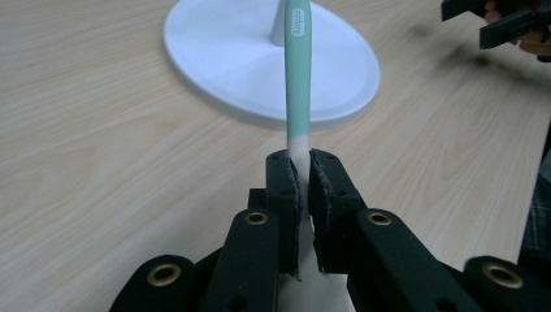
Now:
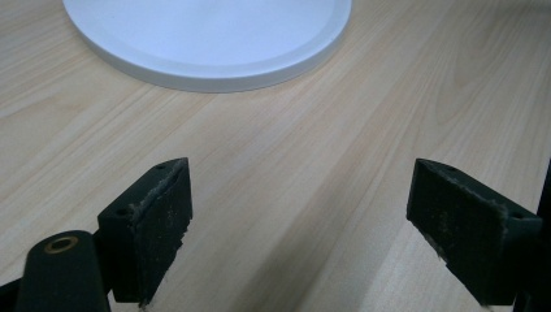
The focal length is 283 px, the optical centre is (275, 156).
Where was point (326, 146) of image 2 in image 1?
[361, 183]
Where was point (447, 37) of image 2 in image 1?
[450, 112]
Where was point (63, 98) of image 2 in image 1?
[160, 116]
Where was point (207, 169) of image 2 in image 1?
hidden
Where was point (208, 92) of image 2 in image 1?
[271, 129]
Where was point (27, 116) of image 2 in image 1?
[134, 127]
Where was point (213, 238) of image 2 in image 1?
hidden
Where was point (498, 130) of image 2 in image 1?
[488, 189]
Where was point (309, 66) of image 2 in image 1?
[348, 120]
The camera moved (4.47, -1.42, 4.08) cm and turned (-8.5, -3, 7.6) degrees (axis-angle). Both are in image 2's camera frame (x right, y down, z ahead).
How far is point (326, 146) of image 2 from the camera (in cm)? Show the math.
Same point in image 1: (361, 183)
Lens distortion: small
Without the rotation = (361, 183) rotated by (8.5, 3, -7.6) degrees = (378, 128)
Shift in x = 378 - 326 = 52 px
Pixels from centre = 378 - 275 = 103 px
Depth = (focal length · move right - pixels from centre · move ahead) / shift = (283 · 4.47 - 103 · 4.08) / 52 = (1265.01 - 420.24) / 52 = 844.77 / 52 = 16.2 cm
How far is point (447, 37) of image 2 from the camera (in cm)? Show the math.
Same point in image 1: (450, 112)
Lens distortion: small
Without the rotation = (450, 112) rotated by (8.5, 3, -7.6) degrees = (468, 39)
Shift in x = 468 - 447 = 21 px
Pixels from centre = 468 - 275 = 193 px
Depth = (focal length · move right - pixels from centre · move ahead) / shift = (283 · 4.47 - 193 · 4.08) / 21 = (1265.01 - 787.44) / 21 = 477.57 / 21 = 22.7 cm
